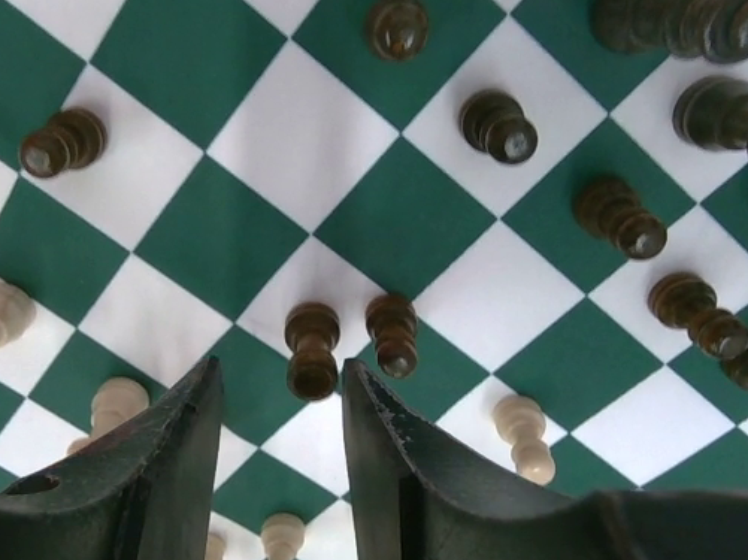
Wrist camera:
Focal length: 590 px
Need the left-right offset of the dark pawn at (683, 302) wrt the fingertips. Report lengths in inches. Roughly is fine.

4 inches right

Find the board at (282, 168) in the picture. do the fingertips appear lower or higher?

lower

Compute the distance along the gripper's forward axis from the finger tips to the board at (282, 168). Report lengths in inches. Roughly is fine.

2 inches

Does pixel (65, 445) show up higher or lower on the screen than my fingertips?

lower

